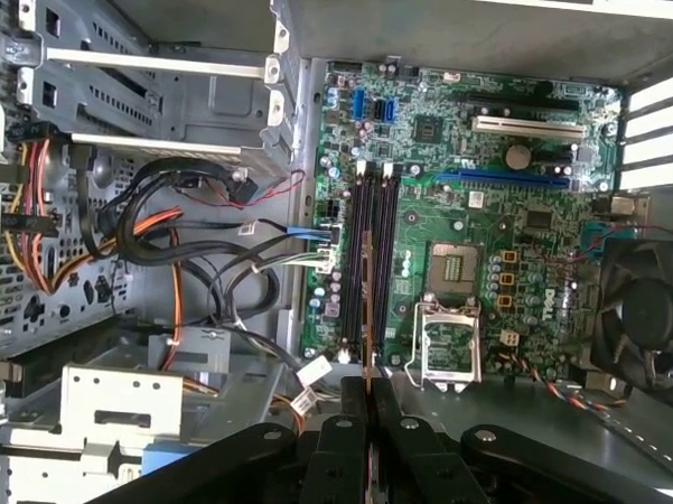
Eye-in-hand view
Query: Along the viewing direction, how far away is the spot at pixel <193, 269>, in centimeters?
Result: 34 centimeters
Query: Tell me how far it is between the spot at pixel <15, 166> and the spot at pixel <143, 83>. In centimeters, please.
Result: 14 centimeters
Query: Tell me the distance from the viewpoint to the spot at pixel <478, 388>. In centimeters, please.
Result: 36 centimeters
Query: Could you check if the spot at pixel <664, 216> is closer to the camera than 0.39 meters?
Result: Yes
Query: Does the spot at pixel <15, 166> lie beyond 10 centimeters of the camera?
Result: Yes
